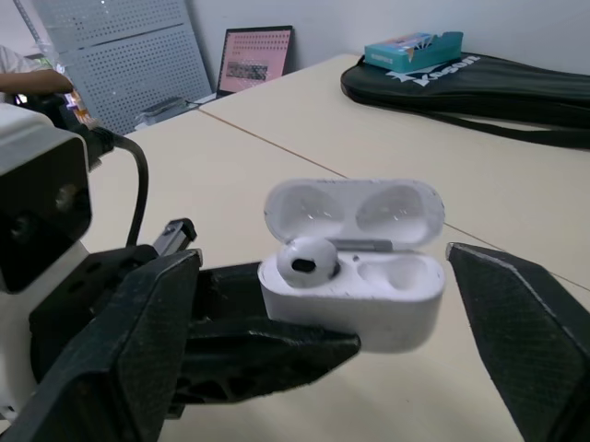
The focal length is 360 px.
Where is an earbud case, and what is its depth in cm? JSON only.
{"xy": [382, 298], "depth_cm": 9.0}
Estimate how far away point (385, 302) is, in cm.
9.1
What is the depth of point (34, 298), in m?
0.12
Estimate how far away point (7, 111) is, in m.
0.11
